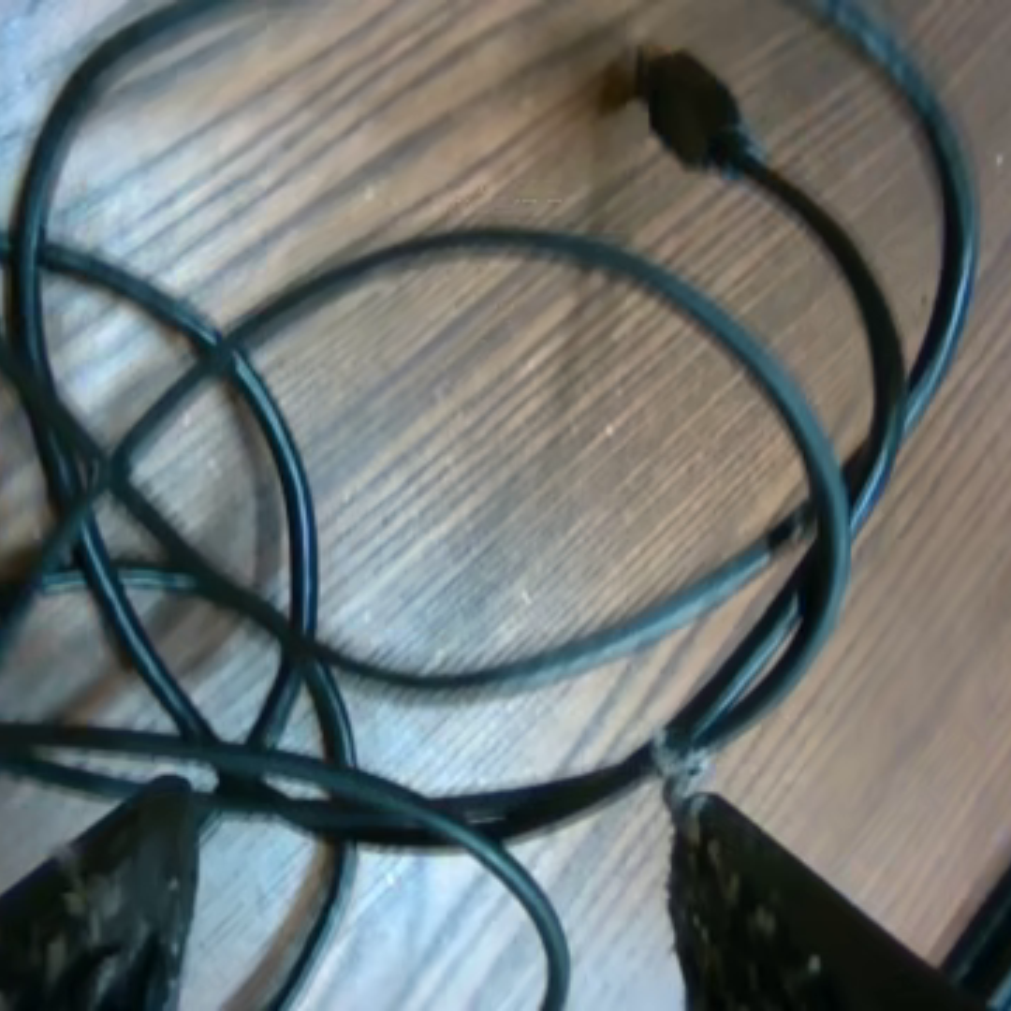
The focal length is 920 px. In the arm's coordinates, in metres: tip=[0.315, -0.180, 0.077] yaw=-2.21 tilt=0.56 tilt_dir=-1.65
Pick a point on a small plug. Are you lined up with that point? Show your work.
Small plug: at (692, 110)
Where the gripper would land: (223, 615)
Gap right in the picture ~ 0.092 m
Gap up in the picture ~ 0.099 m
Picture right, in the arm's axes = (cos(yaw), sin(yaw)) = (cos(-2.21), sin(-2.21)) = (-0.597, -0.803)
Picture up, in the arm's axes = (-sin(yaw), cos(yaw)) = (0.803, -0.597)
Move = gap right * picture right + gap up * picture up = 0.092 * (-0.597, -0.803) + 0.099 * (0.803, -0.597) = (0.025, -0.133) m
Target = tip + move = (0.315, -0.180) + (0.025, -0.133) = (0.340, -0.313) m
Length of the move = sqrt(0.025**2 + (-0.133)**2) = 0.135 m
Lined up (within 0.02 m)? 0.135 >= 0.02, so no
